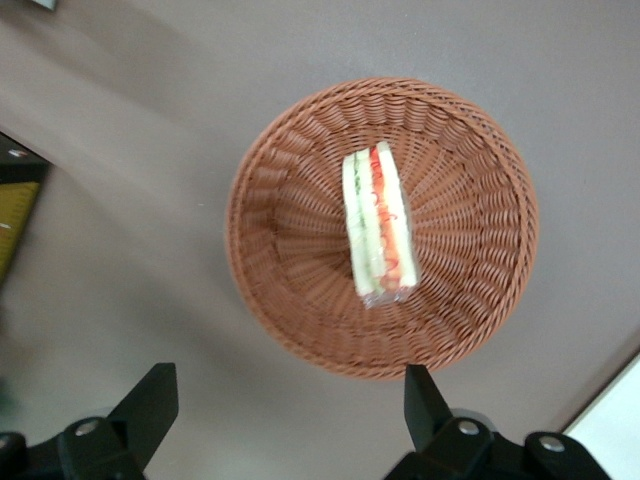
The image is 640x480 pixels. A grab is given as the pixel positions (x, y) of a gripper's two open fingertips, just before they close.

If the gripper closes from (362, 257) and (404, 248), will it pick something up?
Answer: No

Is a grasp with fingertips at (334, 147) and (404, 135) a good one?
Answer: No

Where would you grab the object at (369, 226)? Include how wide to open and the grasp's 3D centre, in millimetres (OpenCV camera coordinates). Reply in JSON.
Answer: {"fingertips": [[343, 257], [423, 233]], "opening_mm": 69, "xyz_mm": [50, 0, 324]}

